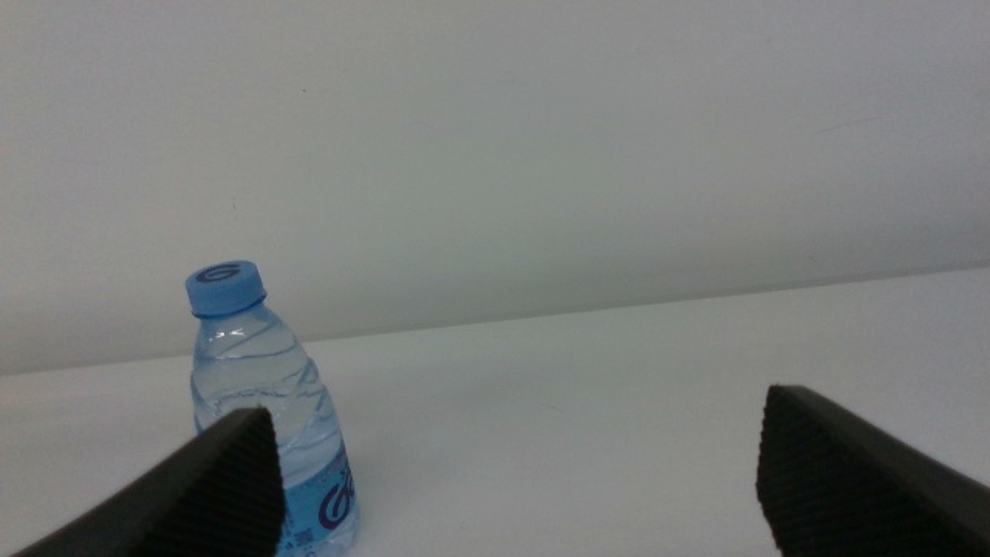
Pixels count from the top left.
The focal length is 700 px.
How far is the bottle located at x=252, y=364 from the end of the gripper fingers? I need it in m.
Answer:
~0.236 m
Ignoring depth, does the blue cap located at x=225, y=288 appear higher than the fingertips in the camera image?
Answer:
yes
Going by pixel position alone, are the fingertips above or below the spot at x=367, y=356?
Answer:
below
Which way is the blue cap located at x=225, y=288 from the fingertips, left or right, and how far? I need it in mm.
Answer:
131 mm to the left
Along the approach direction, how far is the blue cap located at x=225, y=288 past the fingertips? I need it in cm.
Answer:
~20.1 cm
